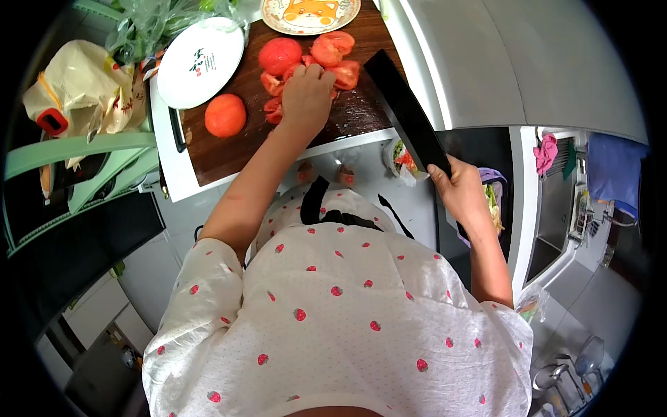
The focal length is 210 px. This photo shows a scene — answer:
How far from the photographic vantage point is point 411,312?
149mm

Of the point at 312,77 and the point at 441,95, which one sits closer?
the point at 312,77

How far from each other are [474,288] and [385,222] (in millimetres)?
193

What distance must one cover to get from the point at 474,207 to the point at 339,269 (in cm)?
17.8

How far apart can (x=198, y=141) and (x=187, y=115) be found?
0.061m

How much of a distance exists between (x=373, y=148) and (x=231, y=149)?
0.928m

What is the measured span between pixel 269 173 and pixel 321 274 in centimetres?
14.8

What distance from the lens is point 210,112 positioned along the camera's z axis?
282mm

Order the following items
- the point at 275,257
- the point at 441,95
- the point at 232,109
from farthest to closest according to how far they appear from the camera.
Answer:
the point at 441,95
the point at 232,109
the point at 275,257

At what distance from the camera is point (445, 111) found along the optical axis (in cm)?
33.0

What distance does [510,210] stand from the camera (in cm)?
52.3

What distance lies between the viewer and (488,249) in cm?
21.6

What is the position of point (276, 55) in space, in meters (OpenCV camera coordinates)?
(-0.083, -0.235, 0.266)

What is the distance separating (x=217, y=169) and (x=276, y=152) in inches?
6.94

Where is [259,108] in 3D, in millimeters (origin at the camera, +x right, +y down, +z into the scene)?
(-124, -174, 337)

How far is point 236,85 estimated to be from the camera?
31.4 cm

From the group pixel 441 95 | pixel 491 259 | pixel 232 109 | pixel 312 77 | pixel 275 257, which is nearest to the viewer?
pixel 275 257

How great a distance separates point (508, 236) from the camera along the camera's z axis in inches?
21.38

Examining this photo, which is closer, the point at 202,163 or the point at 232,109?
the point at 232,109

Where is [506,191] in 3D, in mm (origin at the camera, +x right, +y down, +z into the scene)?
(593, -51, 536)

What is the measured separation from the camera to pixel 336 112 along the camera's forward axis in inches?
13.62

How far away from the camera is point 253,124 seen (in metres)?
0.345
